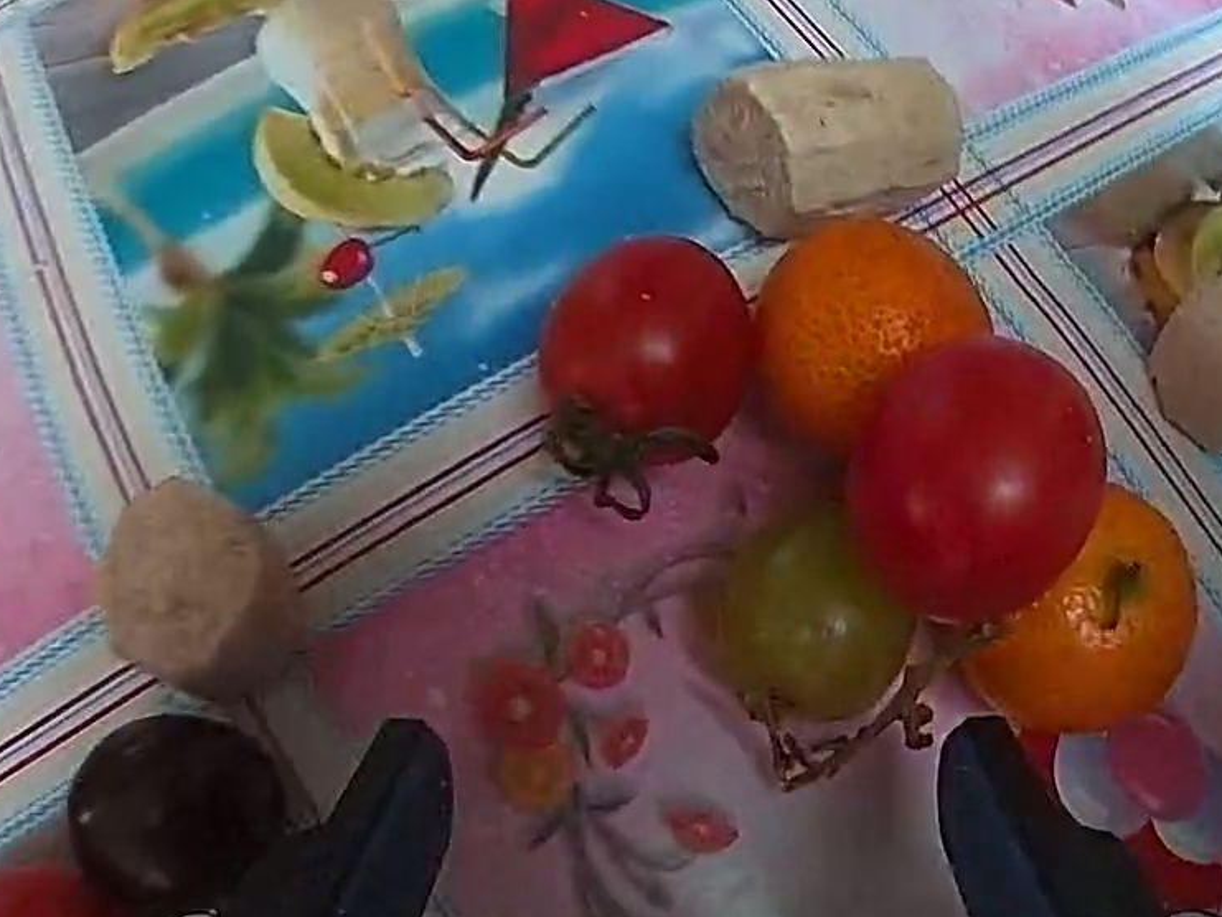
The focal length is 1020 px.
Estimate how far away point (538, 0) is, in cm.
18.0
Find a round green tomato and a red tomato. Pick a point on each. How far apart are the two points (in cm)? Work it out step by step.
Round green tomato: at (802, 624), depth ≈ 12.4 cm
Red tomato: at (975, 482), depth ≈ 10.3 cm
Difference in the image plane ≈ 2.4 cm
Depth difference = 12.4 - 10.3 = 2.1 cm
Straight-line distance = sqrt(difference in the image plane^2 + depth difference^2) = sqrt(2.4^2 + 2.1^2) = 3.2 cm
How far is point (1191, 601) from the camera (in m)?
0.12
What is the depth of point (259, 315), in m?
0.15
